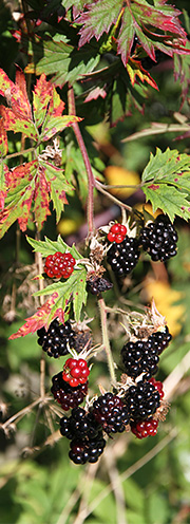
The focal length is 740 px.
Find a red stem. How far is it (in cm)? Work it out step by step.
Location: (84, 160)
Opposite edges: (70, 86), (93, 230)
Apparent size = √((93 - 70)² + (230 - 86)²) = 146 px
Actual size ≈ 7.1 cm
Distance = focal length · actual size / apparent size = 740 · 7.1 / 146 = 36.0 cm
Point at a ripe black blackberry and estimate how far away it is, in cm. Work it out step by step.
Location: (159, 239)
Opposite edges: (158, 214), (162, 261)
Apparent size = √((162 - 158)² + (261 - 214)²) = 47 px
Actual size ≈ 2.0 cm
Distance = focal length · actual size / apparent size = 740 · 2.0 / 47 = 31.5 cm
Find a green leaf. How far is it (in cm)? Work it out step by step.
Location: (62, 61)
Opposite edges: (29, 63), (98, 61)
Apparent size = √((98 - 29)² + (63 - 61)²) = 69 px
Actual size ≈ 3.3 cm
Distance = focal length · actual size / apparent size = 740 · 3.3 / 69 = 35.4 cm
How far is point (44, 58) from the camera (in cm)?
35.0
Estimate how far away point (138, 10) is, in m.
0.322
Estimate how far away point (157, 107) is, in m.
0.483
